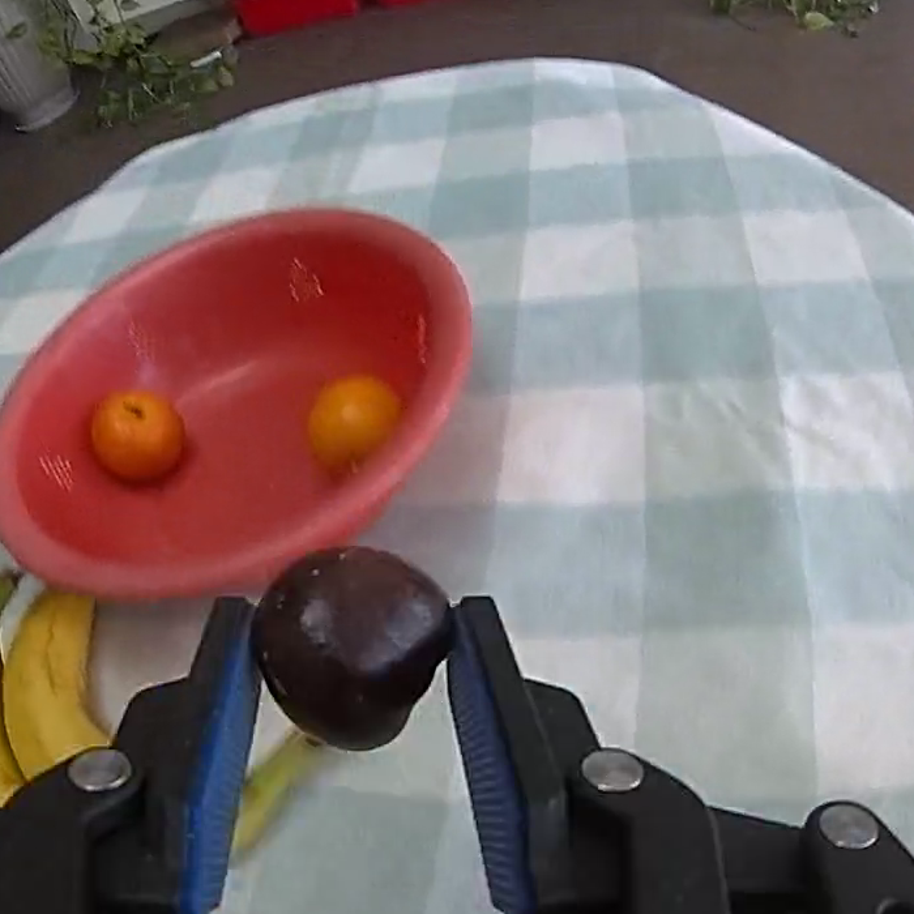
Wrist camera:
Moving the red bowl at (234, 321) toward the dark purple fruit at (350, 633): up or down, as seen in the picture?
down
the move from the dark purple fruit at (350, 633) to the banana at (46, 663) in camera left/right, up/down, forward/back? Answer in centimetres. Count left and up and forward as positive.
10.9, -5.8, 15.4
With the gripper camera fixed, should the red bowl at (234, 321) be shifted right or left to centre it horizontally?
right
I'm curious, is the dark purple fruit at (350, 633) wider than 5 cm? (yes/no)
No
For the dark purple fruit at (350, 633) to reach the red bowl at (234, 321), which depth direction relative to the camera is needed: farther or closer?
farther
